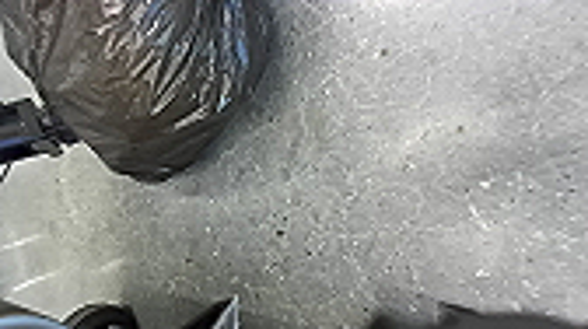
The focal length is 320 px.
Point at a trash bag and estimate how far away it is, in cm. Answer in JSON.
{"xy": [141, 68], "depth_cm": 28.6}
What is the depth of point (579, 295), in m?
0.24
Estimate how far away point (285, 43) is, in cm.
35.5
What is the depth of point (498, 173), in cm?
25.7
